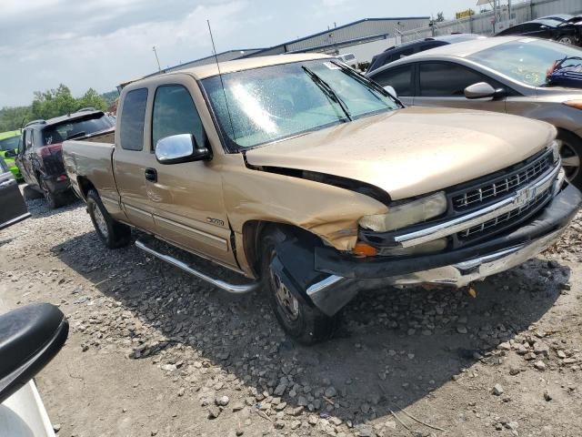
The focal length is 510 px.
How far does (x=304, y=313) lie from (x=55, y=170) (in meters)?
8.49

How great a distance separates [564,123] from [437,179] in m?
2.94

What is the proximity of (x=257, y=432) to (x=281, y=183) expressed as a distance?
55.2 inches

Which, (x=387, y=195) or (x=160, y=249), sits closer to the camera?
(x=387, y=195)

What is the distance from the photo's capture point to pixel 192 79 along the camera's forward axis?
387 centimetres

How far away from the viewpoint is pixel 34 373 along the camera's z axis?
1.55 meters

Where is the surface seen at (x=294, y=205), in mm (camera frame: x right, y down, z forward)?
(18, -75, 2883)

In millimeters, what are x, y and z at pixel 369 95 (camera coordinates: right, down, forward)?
(662, -1038, 4273)

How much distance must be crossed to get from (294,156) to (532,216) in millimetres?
1478

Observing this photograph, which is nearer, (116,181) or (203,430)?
(203,430)

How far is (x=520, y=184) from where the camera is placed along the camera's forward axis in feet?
9.66

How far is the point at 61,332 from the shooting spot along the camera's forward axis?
1.68 m

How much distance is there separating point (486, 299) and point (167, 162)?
7.88 feet

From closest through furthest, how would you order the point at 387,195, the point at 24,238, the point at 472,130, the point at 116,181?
the point at 387,195 < the point at 472,130 < the point at 116,181 < the point at 24,238

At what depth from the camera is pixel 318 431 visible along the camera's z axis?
106 inches

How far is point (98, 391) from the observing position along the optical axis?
3518mm

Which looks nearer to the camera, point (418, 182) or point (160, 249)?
point (418, 182)

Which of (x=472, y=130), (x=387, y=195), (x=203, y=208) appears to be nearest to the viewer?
(x=387, y=195)

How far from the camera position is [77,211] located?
10.0m

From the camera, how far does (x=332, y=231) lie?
2688 millimetres

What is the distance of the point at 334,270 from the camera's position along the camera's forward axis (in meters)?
2.72

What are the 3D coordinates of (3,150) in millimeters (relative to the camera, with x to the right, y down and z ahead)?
(-9401, -2213, 16578)

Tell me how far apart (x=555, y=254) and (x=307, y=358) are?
7.21 ft
